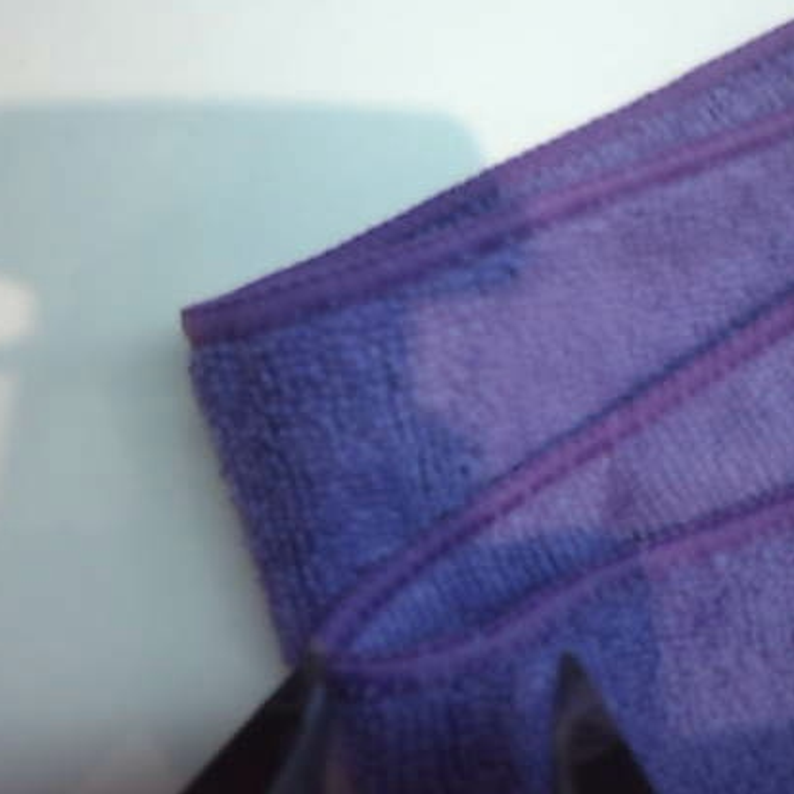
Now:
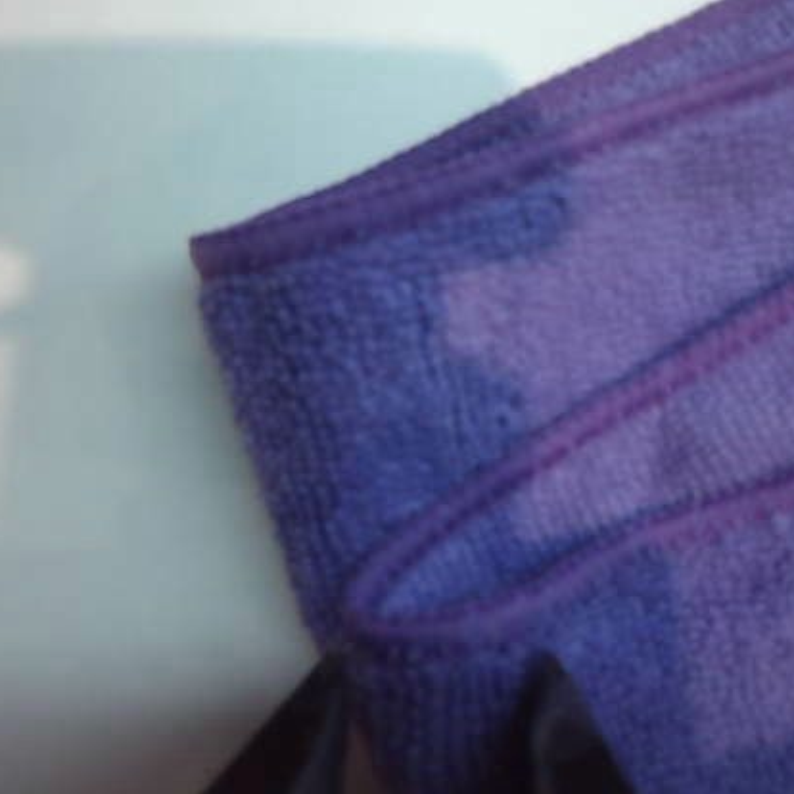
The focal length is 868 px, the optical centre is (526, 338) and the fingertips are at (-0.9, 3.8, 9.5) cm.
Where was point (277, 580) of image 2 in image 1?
[259, 620]
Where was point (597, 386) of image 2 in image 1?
[551, 437]
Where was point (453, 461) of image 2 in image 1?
[420, 508]
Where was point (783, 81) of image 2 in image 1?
[710, 163]
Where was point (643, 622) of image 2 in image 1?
[599, 658]
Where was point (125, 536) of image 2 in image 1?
[115, 570]
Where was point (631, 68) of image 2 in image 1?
[579, 150]
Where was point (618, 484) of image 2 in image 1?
[571, 528]
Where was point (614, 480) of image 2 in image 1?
[568, 524]
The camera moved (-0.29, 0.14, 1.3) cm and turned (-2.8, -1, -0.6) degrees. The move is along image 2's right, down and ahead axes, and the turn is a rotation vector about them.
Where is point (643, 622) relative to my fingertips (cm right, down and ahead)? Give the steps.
Match in image 1: (599, 658)
Lens distortion: small
With the camera's turn undone = (599, 658) rotated by (2.8, 1, 0.6) degrees = (610, 612)
Disparity in x = 610 - 643 = -33 px
Pixels from centre = 610 - 526 = 84 px
Depth = (focal length * move right - pixels from centre * move ahead) / disparity = (868 * (-0.29) - 84 * 1.3) / (-33) = (-251.72 - 109.2) / (-33) = -360.92 / (-33) = 10.9 cm
Right of the camera = (x - centre x) * depth / focal length = (643 - 526) * 10.9 / 868 = 1.5 cm
Down from the camera = (y - centre y) * depth / focal length = (622 - 338) * 10.9 / 868 = 3.6 cm
Offset = (right, down, depth) - fingertips = (1.5, 3.6, 10.9) - (-0.9, 3.8, 9.5) = (2.4, -0.2, 1.4) cm
Would closing now pinch that exact spot? maybe
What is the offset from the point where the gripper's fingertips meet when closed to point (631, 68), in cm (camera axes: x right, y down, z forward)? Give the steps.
Match in image 1: (579, 150)
Lens distortion: small
With the camera's turn undone = (579, 150) rotated by (2.8, 1, 0.6) degrees = (597, 105)
Disparity in y = 105 - 68 = 37 px
Pixels from centre = 105 - 338 = -233 px
Depth = (focal length * move down - pixels from centre * move ahead) / disparity = (868 * 0.14 - (-233) * 1.3) / 37 = (121.52 - (-302.9)) / 37 = 424.42 / 37 = 11.5 cm
Right of the camera = (x - centre x) * depth / focal length = (631 - 526) * 11.5 / 868 = 1.4 cm
Down from the camera = (y - centre y) * depth / focal length = (68 - 338) * 11.5 / 868 = -3.6 cm
Offset = (right, down, depth) - fingertips = (1.4, -3.6, 11.5) - (-0.9, 3.8, 9.5) = (2.3, -7.4, 2.0) cm
Would closing now pinch that exact spot? no
